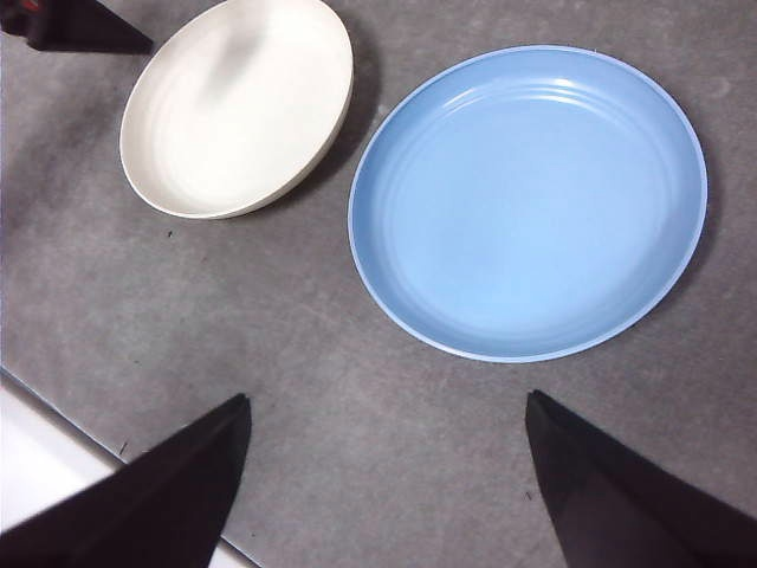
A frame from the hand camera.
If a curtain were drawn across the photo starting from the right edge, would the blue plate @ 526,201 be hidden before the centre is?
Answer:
Yes.
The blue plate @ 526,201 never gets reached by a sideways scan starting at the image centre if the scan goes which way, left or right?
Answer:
Left.
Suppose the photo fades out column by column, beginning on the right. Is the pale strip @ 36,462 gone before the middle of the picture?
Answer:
No.
